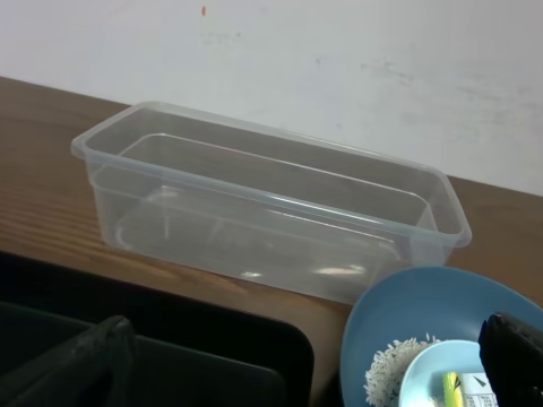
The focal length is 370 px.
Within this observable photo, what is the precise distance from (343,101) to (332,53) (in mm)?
72

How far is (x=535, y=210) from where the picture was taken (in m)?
0.536

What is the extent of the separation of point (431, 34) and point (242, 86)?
11.29 inches

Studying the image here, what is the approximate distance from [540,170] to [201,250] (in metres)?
0.564

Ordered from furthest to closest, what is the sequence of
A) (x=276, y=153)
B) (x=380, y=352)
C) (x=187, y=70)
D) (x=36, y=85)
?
(x=36, y=85) → (x=187, y=70) → (x=276, y=153) → (x=380, y=352)

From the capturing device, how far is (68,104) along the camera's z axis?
60.6cm

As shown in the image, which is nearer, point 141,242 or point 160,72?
point 141,242

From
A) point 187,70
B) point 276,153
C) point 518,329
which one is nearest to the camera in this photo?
point 518,329

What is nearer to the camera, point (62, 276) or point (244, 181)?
point (62, 276)

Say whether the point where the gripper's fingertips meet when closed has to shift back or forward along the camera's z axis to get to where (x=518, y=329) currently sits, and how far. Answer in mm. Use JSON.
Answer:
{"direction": "back", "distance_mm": 17}

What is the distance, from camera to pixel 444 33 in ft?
1.608

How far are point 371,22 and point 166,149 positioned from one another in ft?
1.086

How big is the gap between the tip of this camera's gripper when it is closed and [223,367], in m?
0.189

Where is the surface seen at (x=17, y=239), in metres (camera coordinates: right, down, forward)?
(-0.222, 0.031, 0.344)

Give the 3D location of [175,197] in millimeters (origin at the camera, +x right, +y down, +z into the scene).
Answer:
(-73, -5, 295)

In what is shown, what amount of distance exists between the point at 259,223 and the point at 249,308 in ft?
0.244

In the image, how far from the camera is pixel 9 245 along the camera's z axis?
337 mm

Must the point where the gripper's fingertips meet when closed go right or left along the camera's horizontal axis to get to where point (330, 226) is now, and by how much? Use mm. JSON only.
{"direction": "right", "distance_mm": 36}

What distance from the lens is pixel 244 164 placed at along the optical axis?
1.326 ft

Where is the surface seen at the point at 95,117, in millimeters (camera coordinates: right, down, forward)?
(-262, -130, 579)

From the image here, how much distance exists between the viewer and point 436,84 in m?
0.525

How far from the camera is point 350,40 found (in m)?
0.517

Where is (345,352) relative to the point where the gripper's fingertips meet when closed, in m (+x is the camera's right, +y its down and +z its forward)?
(0.037, 0.057, 0.126)

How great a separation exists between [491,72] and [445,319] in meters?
0.404

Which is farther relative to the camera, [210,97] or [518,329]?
[210,97]

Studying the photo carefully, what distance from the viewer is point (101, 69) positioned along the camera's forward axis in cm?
61.1

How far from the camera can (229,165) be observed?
0.408 metres
